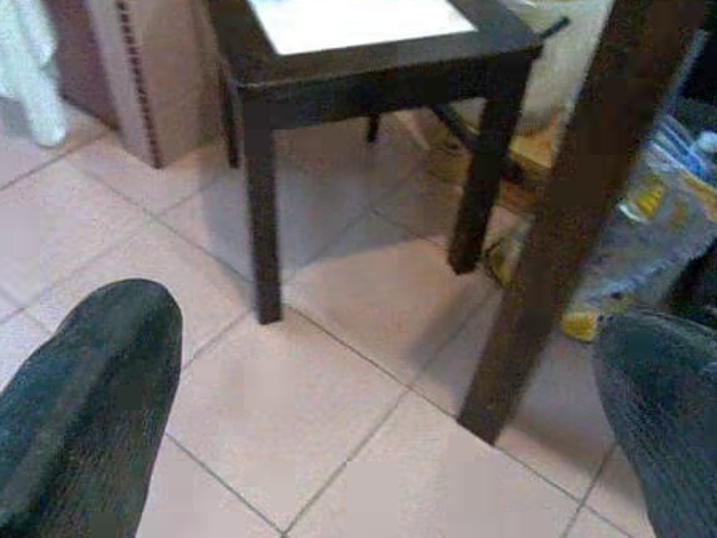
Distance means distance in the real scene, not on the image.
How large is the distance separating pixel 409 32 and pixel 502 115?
169mm

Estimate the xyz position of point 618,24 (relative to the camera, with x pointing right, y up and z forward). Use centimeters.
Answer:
(18.4, 17.3, 46.2)

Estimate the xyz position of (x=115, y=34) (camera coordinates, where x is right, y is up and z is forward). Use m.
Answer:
(-0.385, 0.372, 1.026)

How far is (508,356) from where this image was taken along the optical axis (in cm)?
75.2

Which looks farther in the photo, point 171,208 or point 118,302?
point 171,208

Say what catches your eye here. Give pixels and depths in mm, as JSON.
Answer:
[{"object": "dark chair", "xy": [361, 37], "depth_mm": 794}, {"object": "table leg", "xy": [586, 170], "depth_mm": 544}]

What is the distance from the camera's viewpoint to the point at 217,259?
107.0cm

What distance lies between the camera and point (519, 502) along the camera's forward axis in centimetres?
83.4

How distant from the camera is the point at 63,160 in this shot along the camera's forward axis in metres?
1.210

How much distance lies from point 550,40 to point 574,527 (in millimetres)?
683

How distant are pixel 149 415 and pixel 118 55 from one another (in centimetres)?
110.5

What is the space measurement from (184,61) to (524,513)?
89.2 cm

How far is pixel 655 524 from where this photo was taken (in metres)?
0.086

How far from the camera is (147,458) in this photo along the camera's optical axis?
87mm

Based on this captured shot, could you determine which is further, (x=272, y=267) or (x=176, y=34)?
(x=176, y=34)

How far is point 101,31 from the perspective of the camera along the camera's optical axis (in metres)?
1.051

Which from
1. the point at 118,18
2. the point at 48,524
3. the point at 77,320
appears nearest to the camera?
the point at 48,524

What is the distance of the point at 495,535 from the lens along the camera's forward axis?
80.5 centimetres
